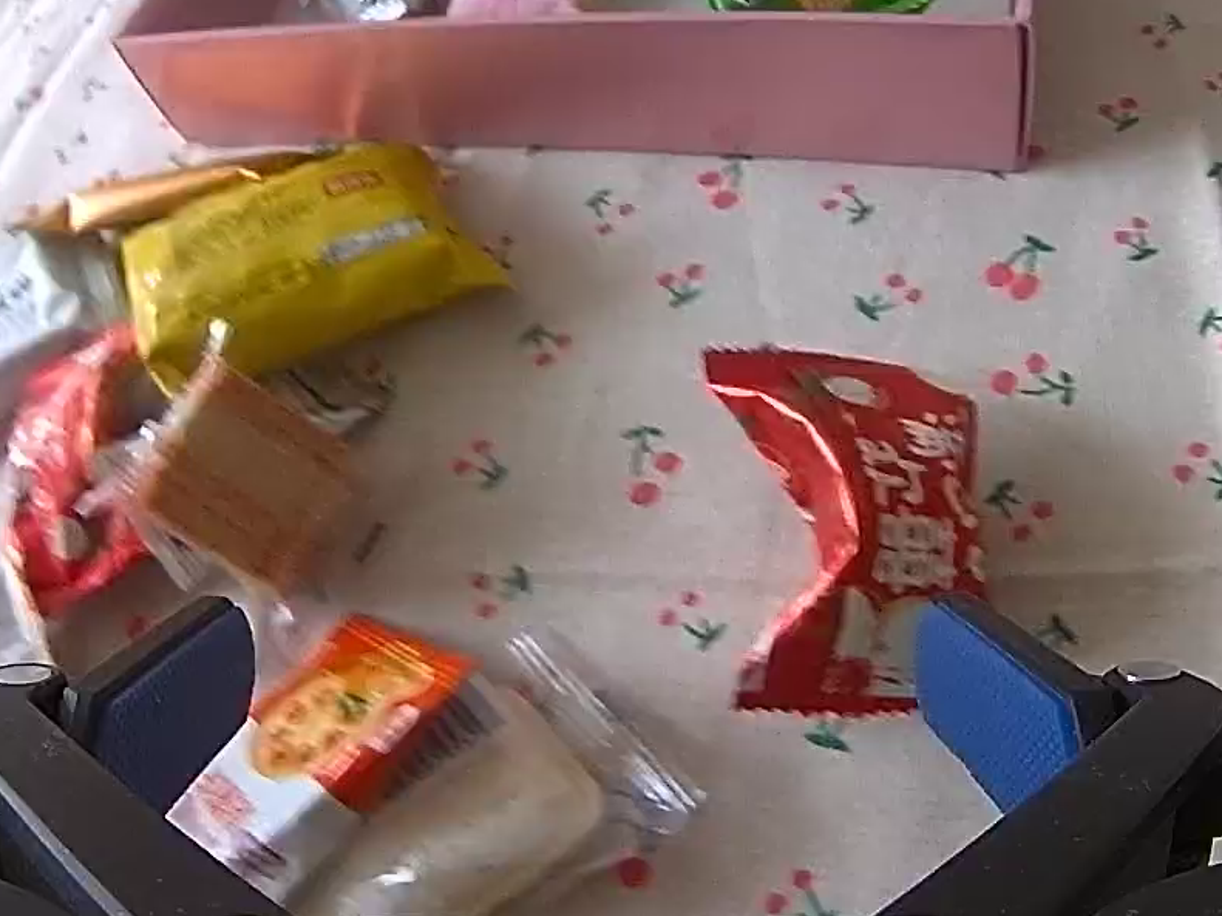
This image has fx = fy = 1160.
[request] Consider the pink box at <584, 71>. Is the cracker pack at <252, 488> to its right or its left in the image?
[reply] Left.
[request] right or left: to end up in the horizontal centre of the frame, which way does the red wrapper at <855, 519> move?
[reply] Left.
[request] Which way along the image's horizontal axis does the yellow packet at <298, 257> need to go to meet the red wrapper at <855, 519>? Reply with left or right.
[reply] Right.
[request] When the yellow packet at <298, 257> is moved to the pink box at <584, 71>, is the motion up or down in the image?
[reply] Up.
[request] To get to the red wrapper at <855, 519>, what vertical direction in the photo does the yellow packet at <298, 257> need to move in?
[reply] Down.
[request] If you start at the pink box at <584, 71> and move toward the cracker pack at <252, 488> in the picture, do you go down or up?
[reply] Down.
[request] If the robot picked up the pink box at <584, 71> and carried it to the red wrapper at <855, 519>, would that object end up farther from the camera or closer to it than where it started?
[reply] Closer.
